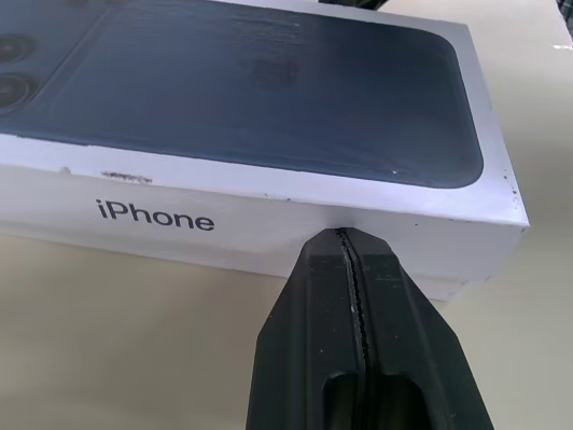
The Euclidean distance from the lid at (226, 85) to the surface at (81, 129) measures 0.038 m.
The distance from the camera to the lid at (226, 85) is 0.116 m.
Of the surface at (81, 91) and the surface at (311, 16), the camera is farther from the surface at (311, 16).
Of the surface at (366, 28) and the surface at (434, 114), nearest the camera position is the surface at (434, 114).
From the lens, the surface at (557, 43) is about 0.253 m away.
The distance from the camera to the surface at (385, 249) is 0.082 m.
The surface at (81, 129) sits 0.102 m from the camera.
